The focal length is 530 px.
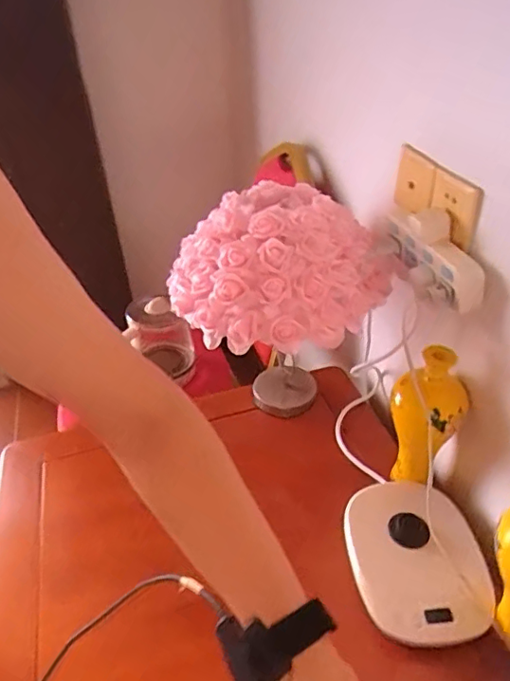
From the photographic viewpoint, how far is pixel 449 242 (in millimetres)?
668

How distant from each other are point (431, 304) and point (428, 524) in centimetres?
29.3

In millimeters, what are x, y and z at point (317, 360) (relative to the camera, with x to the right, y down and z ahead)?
(126, 41, 1078)

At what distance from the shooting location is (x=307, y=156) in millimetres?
1004

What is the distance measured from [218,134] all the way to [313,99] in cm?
45.9

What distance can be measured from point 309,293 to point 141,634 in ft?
1.550

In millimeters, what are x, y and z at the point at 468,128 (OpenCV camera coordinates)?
(227, -225, 567)

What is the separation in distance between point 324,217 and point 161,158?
1.090 metres

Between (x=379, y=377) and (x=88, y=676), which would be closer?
(x=88, y=676)

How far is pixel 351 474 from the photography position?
0.834 meters

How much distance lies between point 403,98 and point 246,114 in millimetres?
752

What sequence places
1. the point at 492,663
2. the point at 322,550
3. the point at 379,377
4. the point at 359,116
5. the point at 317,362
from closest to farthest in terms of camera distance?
the point at 492,663, the point at 322,550, the point at 359,116, the point at 379,377, the point at 317,362

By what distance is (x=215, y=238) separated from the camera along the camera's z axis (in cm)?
74.7

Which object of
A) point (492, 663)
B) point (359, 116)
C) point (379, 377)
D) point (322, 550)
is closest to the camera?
point (492, 663)

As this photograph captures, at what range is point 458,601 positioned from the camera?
25.03 inches

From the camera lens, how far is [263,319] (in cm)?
70.4

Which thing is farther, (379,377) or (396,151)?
(379,377)

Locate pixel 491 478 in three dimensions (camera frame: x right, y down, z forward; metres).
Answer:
(0.317, 0.185, 0.714)

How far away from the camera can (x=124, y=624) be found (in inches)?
26.15

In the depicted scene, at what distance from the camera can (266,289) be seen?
686mm

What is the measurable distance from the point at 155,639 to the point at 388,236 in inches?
23.67

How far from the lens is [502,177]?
629 millimetres

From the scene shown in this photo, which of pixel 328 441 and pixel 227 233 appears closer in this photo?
pixel 227 233
